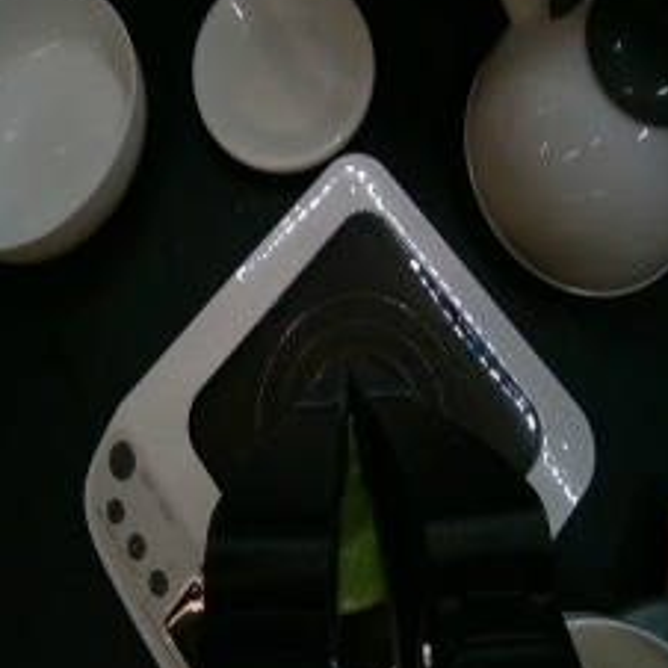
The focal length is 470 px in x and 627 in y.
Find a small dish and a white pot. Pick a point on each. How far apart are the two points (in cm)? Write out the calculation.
Small dish: at (291, 60), depth ≈ 25.1 cm
White pot: at (598, 131), depth ≈ 18.6 cm
Offset in the image plane ≈ 13.8 cm
Depth offset = 25.1 − 18.6 = 6.5 cm
Distance = √(offset in the image plane² + depth offset²) = √(13.8² + 6.5²) = 15.3 cm
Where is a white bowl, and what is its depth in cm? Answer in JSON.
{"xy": [36, 116], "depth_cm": 24.5}
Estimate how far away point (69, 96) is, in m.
0.248
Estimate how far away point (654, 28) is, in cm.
17.7
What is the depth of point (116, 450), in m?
0.184
